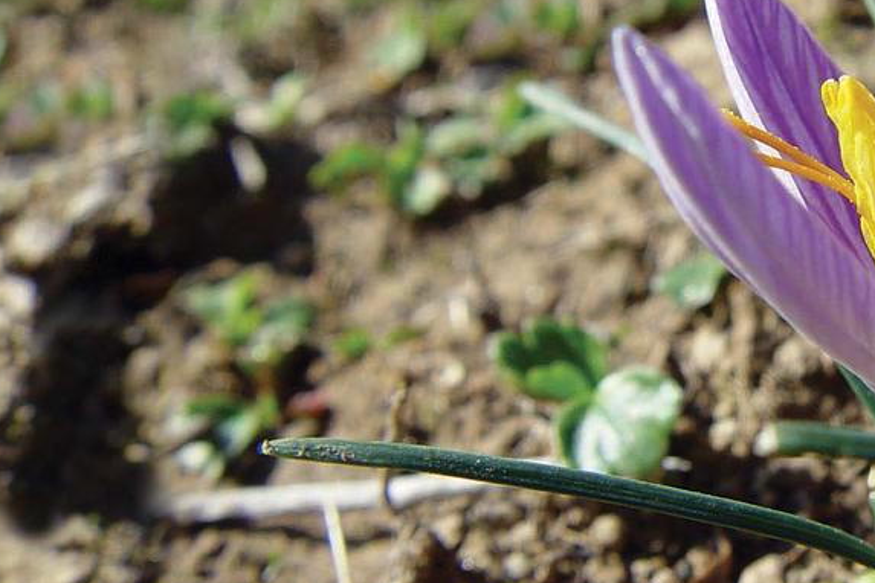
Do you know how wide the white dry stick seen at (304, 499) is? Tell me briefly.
Around 0.003 metres, I'd say.
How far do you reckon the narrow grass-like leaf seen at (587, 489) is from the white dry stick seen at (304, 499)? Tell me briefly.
Roughly 0.079 metres in a straight line.
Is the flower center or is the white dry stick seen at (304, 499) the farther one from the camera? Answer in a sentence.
I'd go with the white dry stick.
